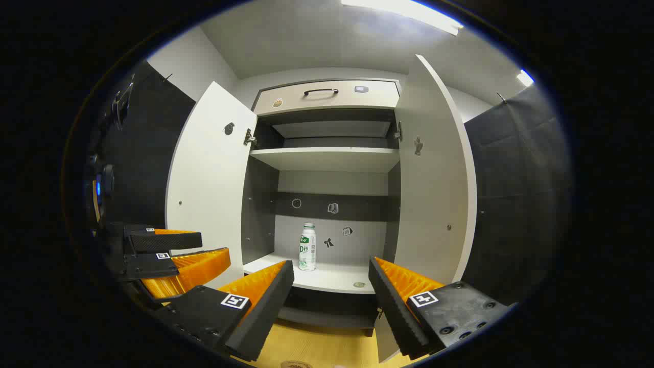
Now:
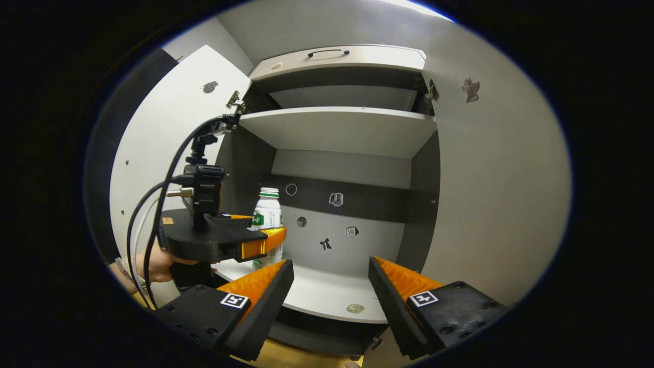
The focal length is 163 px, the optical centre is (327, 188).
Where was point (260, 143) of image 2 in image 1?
[268, 168]
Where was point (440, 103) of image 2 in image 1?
[402, 144]
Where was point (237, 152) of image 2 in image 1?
[253, 180]
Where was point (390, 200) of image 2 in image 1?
[373, 206]
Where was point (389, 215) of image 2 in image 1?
[373, 217]
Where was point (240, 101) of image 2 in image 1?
[252, 137]
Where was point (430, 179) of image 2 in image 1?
[398, 192]
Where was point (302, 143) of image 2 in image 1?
[302, 167]
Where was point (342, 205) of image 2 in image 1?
[337, 212]
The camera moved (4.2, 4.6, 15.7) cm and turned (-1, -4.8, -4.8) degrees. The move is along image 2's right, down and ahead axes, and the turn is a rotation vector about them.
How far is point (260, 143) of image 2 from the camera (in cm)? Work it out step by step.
Match in image 1: (268, 168)
Lens distortion: too large to triangulate
Depth by eye ≈ 48.2 cm
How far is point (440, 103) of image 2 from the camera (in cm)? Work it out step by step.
Match in image 1: (402, 144)
Lens distortion: too large to triangulate
Depth by eye ≈ 18.7 cm
